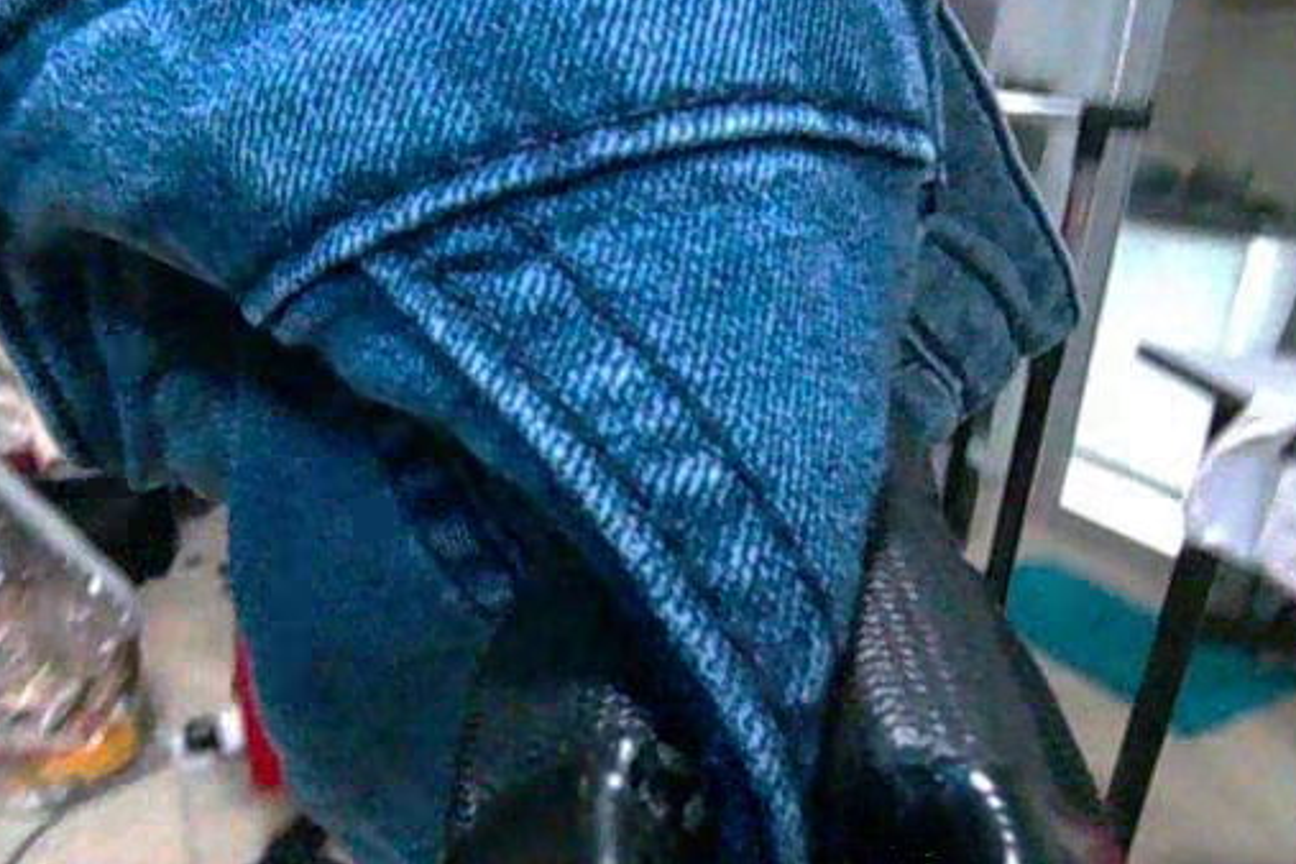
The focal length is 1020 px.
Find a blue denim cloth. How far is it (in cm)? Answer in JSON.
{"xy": [466, 182], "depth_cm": 6.7}
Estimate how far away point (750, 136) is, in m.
0.069
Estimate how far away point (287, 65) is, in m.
0.069
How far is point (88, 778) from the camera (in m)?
1.144
